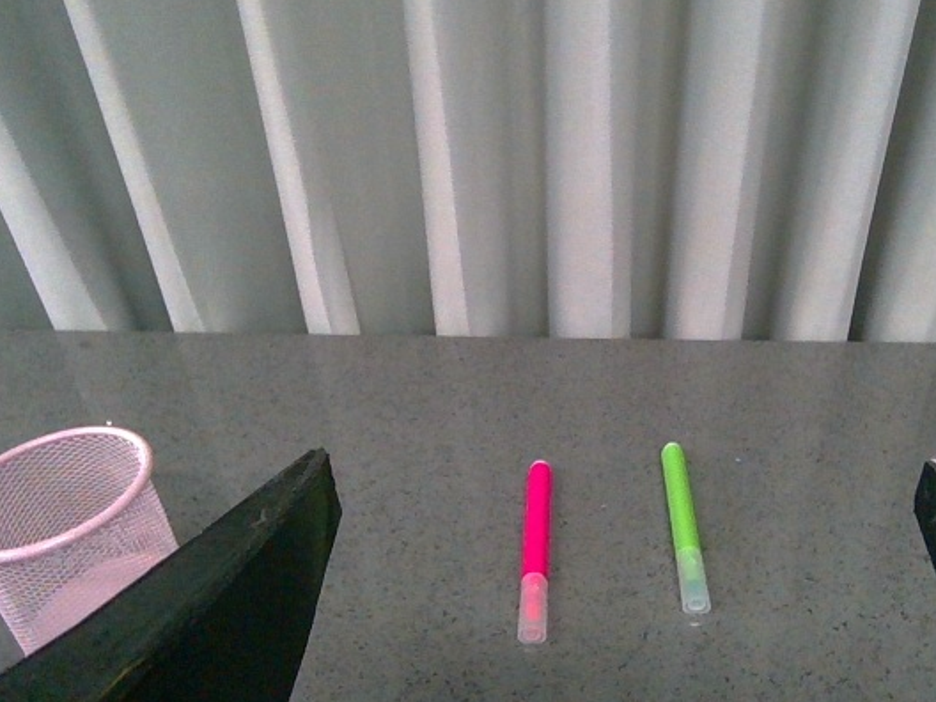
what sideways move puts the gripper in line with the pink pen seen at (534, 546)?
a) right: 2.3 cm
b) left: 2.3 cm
b)
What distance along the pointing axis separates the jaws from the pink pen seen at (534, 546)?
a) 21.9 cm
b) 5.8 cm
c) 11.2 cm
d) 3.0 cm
a)
